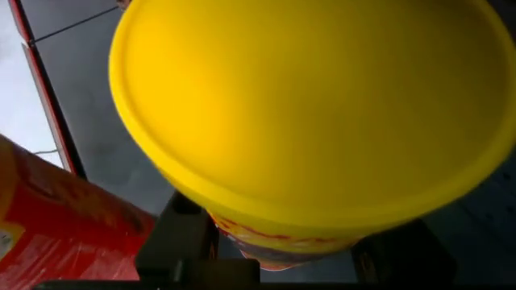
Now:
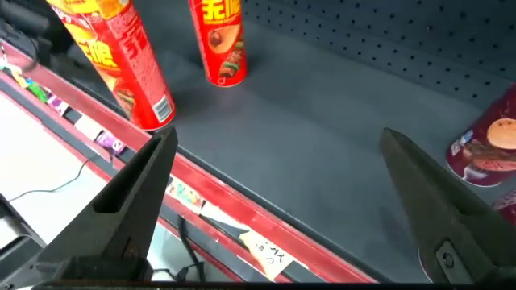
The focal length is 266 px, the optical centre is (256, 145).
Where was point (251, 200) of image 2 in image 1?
out of view
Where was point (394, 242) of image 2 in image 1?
out of view
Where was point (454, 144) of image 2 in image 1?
out of view
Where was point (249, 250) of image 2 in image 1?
out of view
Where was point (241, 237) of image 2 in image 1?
out of view
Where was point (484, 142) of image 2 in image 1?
out of view
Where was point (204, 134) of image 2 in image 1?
out of view
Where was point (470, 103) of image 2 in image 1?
out of view
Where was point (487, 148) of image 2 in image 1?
out of view
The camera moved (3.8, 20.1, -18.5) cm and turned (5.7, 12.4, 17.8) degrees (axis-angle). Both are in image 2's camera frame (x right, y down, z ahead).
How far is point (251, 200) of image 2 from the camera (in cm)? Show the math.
Match in image 1: out of view, so can't triangulate
Estimated depth: about 30.6 cm
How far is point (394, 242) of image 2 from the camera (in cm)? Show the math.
Match in image 1: out of view, so can't triangulate
Estimated depth: about 27.3 cm
